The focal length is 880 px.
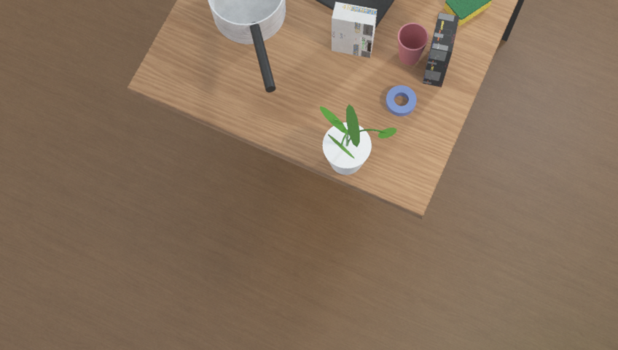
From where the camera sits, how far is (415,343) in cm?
262.8

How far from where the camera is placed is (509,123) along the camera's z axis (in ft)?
9.302

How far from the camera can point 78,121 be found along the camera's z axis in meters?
2.869

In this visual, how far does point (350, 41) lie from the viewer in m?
1.909

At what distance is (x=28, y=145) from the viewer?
2.847 m

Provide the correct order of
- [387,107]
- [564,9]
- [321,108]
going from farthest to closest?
[564,9] > [387,107] > [321,108]

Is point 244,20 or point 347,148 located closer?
point 347,148

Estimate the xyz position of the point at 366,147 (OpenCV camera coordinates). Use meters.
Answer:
(0.117, -0.056, 1.804)

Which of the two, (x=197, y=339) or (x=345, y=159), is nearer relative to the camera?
(x=345, y=159)

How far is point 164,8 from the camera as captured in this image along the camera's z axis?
2.989 metres

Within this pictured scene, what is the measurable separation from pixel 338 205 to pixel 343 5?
103.3cm

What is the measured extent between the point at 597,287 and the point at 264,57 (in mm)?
1394

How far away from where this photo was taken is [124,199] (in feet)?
9.133

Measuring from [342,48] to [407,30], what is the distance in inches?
5.92

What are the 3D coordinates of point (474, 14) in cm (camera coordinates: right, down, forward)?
(37.1, -36.0, 197.6)

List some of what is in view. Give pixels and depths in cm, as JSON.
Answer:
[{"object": "box", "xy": [353, 29], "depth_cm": 185.2}]

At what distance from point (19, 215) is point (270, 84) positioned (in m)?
1.309

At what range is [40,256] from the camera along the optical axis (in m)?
2.733
